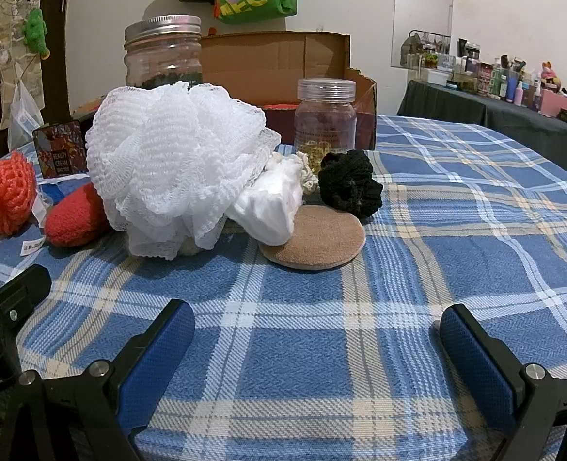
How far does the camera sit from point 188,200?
116 mm

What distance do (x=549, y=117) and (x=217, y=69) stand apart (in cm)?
121.1

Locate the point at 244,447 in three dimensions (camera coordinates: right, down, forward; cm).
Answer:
(-1.3, 6.0, 6.7)

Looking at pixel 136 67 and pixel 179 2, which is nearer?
pixel 136 67

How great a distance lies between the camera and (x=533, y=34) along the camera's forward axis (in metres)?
0.910

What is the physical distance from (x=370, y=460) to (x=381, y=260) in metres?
0.099

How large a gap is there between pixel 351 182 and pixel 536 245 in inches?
5.16

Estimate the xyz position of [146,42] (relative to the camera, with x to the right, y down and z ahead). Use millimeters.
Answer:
(-92, -118, 150)

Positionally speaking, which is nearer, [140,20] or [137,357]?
[137,357]

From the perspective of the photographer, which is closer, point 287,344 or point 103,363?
point 103,363

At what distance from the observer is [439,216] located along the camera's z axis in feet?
0.578

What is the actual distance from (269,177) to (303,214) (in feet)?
0.102

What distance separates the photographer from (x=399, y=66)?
1159 mm

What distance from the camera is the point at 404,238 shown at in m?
0.158

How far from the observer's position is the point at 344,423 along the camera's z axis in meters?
0.071

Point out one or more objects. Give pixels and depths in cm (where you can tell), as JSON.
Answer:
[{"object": "open cardboard box", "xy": [280, 67], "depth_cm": 47.7}, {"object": "coral mesh pouf", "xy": [8, 195]}, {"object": "black pouf", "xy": [350, 190], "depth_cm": 16.2}, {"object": "big white mesh pouf", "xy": [173, 169]}, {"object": "small clear jar", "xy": [326, 118]}]

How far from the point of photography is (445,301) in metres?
0.115

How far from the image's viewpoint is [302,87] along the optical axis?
0.183 metres
